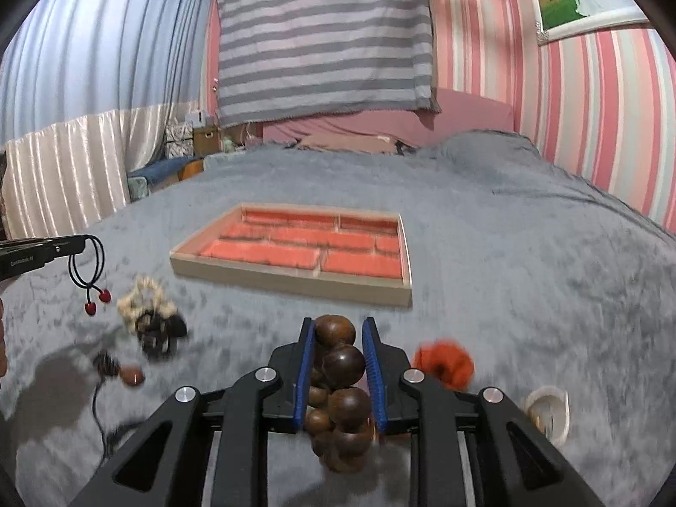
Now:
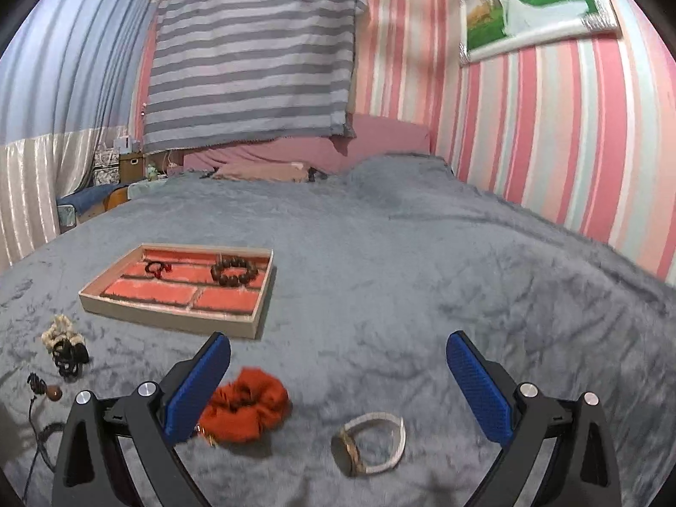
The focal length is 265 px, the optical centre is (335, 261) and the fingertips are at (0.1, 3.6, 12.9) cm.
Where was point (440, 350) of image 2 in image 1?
[578, 326]
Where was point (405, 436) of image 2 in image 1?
[568, 412]
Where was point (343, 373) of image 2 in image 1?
[505, 345]
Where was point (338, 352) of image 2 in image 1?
[496, 323]
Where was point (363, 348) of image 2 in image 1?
[516, 319]
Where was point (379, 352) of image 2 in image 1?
[530, 325]
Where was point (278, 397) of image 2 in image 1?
[469, 373]
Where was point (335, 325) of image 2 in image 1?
[483, 295]
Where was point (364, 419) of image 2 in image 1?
[539, 395]
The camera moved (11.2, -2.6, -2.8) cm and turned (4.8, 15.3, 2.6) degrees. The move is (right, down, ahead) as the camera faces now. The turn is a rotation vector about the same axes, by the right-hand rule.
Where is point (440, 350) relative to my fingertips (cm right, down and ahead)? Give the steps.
Match in image 1: (578, 326)
Lens distortion: too large to triangulate
Depth: about 32.8 cm
Right of the camera: about 14.4 cm
Down from the camera: about 12.3 cm
Offset = (right, down, depth) - fingertips = (14.4, 12.3, 32.8) - (0.1, 3.6, 12.9) = (14.3, 8.7, 19.9) cm
Is that point where the fingertips would close? no
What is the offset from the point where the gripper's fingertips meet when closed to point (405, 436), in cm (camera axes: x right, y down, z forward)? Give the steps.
Match in image 1: (568, 412)
Lens distortion: too large to triangulate
Depth: about 20.7 cm
Right of the camera: about 6.7 cm
Down from the camera: about 16.9 cm
Offset = (right, down, depth) - fingertips = (6.7, 16.9, 20.7) - (0.1, 3.6, 12.9) = (6.6, 13.3, 7.8) cm
Is that point where the fingertips would close? no
